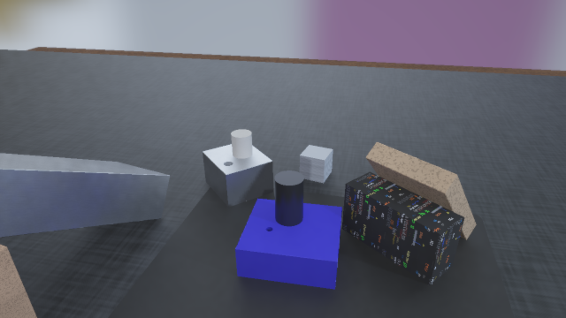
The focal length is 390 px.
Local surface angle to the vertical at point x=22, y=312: 0°
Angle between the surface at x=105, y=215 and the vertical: 0°
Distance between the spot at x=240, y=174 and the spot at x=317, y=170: 105 mm
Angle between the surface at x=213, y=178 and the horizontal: 90°
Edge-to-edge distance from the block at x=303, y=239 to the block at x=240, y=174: 44 mm
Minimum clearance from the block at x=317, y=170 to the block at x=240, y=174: 46 mm
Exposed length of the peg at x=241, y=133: 27 mm
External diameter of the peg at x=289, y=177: 27 mm
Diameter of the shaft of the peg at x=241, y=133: 24 mm
